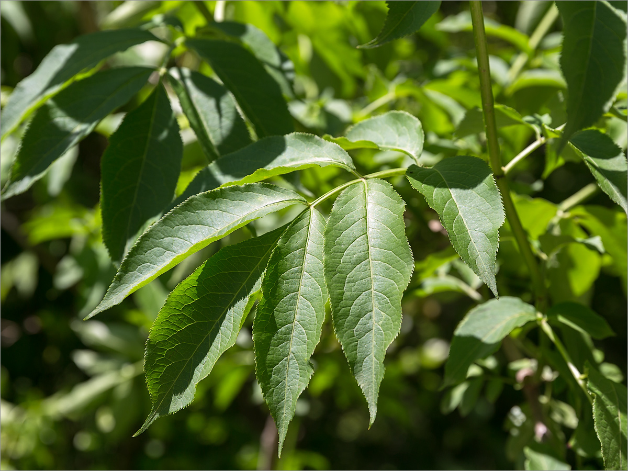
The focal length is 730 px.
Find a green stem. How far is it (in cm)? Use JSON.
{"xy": [362, 179], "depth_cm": 31.7}
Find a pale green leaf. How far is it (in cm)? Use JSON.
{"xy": [366, 277], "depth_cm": 28.2}
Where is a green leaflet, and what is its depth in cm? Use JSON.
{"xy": [291, 316], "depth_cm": 28.5}
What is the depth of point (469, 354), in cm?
37.3
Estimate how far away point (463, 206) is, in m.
0.29
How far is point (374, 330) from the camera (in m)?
0.28
